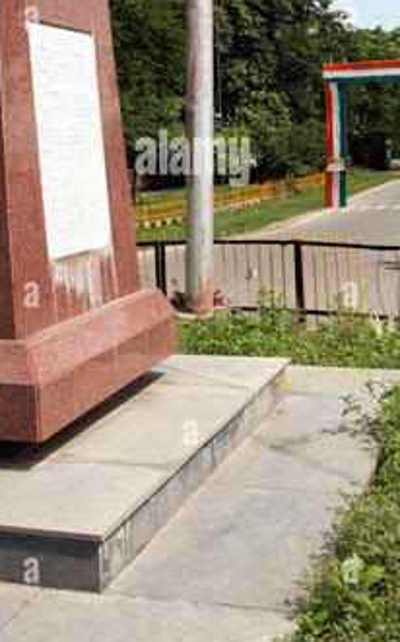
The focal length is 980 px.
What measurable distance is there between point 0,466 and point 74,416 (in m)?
0.40

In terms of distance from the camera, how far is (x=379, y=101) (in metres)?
61.2

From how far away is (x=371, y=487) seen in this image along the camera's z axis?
4.70 meters

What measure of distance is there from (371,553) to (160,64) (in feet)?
93.0

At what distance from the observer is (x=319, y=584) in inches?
139

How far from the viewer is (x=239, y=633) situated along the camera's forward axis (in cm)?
338

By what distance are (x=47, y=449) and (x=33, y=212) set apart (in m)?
1.10

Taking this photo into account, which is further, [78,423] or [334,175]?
[334,175]

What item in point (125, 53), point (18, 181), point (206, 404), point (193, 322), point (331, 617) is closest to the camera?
point (331, 617)

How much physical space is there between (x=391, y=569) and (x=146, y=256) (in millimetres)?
14718

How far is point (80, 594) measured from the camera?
3.68 meters

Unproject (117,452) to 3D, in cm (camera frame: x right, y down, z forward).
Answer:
(-38, 59, 455)

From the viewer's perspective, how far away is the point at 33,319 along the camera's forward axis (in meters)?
4.51

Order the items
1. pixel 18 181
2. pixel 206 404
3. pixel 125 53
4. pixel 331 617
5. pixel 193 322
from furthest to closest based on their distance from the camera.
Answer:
pixel 125 53
pixel 193 322
pixel 206 404
pixel 18 181
pixel 331 617

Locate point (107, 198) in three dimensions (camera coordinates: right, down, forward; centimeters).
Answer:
(-52, -69, 550)

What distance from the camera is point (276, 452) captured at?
17.0 ft

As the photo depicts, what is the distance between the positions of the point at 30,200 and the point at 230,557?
1.83 metres

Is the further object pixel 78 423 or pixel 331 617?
pixel 78 423

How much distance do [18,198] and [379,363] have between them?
3316mm

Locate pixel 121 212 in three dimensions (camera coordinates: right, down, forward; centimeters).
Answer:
(-46, -63, 565)

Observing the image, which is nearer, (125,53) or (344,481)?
(344,481)

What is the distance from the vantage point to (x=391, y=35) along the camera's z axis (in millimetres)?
74180

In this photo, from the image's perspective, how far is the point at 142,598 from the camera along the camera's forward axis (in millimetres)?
3635
